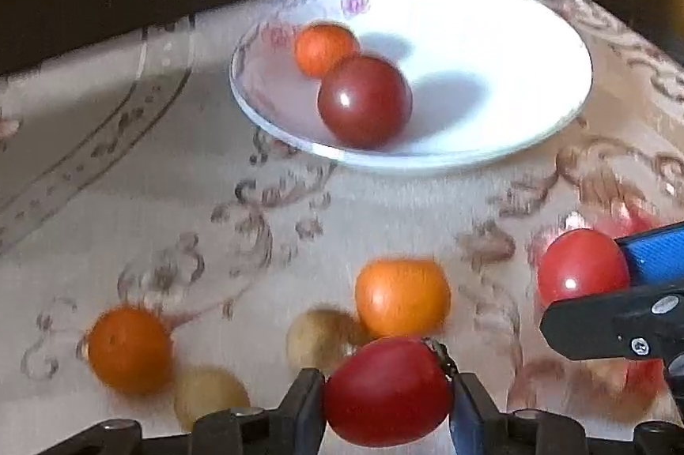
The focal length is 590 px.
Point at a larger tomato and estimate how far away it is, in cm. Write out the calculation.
Pixel: (389, 396)
Edge pixels: (360, 348), (408, 442)
Apparent size = sqrt((408 - 360)^2 + (442 - 348)^2) = 106 px
Physical size ≈ 2.7 cm
Distance = focal length * physical size / apparent size = 590 * 2.7 / 106 = 15.0 cm
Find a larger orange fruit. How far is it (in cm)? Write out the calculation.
Pixel: (402, 296)
Edge pixels: (355, 297), (451, 297)
Apparent size = 451 - 355 = 96 px
Physical size ≈ 3.3 cm
Distance = focal length * physical size / apparent size = 590 * 3.3 / 96 = 20.3 cm
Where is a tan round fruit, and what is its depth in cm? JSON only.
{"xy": [205, 389], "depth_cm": 17.5}
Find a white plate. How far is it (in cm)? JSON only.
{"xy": [494, 68], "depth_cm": 31.9}
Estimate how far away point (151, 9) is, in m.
0.333
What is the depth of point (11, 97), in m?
0.305
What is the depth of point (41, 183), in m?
0.268
